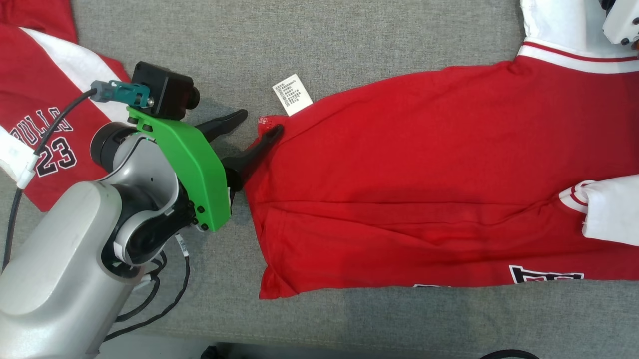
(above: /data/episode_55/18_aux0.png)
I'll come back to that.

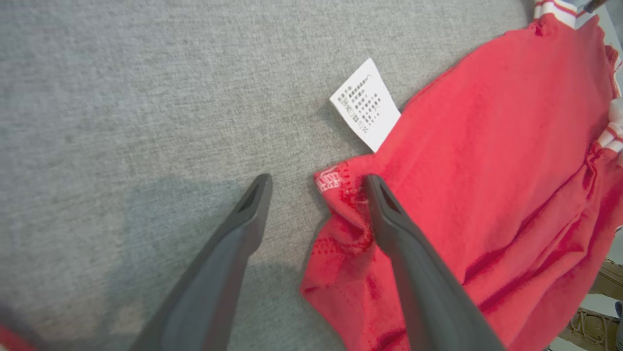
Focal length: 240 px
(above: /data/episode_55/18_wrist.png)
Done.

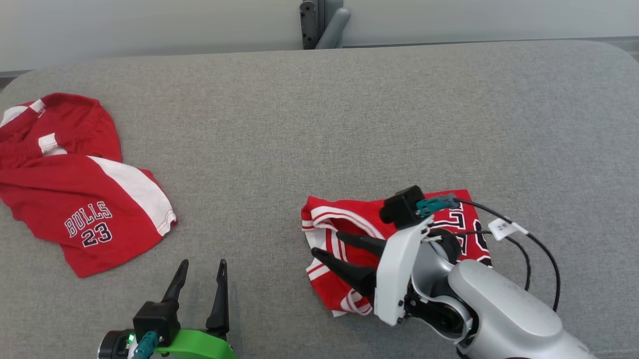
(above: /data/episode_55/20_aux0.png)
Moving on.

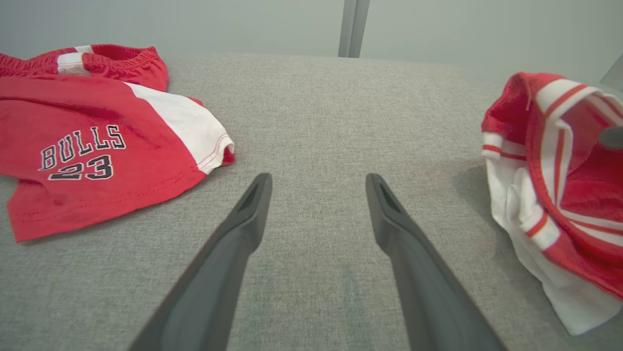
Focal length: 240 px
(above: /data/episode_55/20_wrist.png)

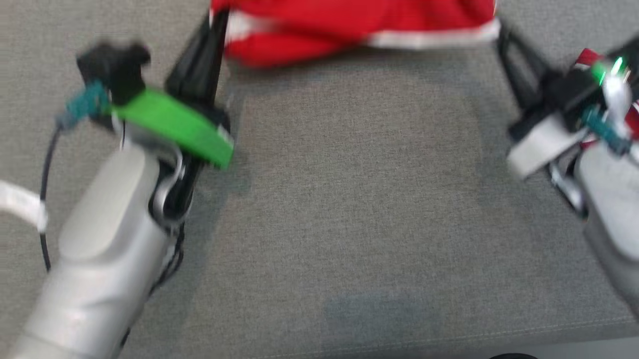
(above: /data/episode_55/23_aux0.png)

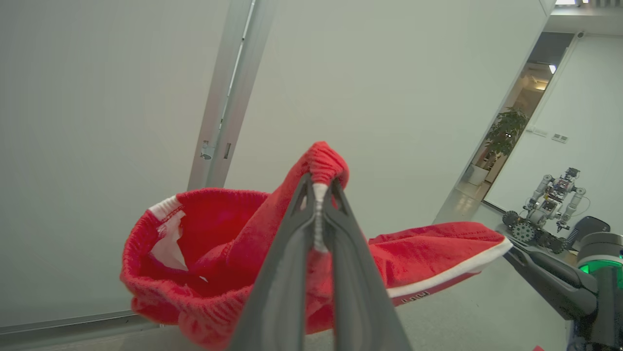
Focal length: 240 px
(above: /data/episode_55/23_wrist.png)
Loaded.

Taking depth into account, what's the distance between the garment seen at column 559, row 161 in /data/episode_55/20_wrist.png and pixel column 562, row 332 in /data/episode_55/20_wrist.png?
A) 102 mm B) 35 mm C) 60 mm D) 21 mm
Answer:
A)
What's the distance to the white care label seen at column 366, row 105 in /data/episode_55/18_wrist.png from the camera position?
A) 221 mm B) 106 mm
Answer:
B)
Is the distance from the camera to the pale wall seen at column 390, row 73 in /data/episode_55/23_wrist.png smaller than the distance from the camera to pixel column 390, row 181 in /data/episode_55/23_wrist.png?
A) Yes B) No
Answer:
A)
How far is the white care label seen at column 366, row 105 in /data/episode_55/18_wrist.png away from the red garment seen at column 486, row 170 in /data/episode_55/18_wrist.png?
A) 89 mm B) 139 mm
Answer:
A)
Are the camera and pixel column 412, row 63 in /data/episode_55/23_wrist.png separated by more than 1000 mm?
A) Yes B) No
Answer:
B)
